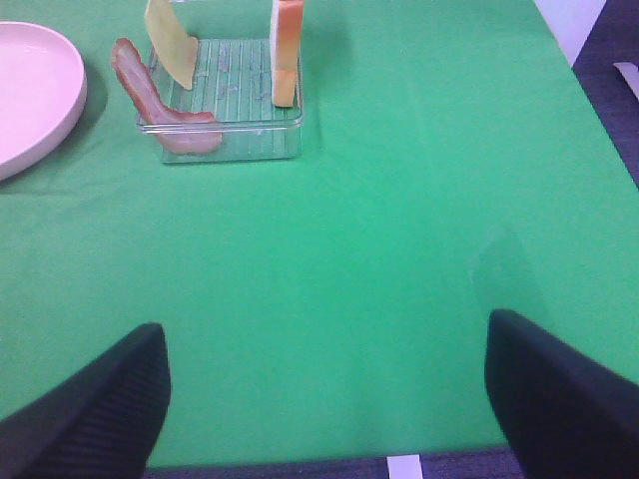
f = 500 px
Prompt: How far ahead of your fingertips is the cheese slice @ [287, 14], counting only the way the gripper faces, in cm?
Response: 31.7 centimeters

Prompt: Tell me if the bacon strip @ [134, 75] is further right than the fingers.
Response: No

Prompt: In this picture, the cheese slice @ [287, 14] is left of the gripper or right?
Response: Left

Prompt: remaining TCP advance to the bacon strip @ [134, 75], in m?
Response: 0.308 meters

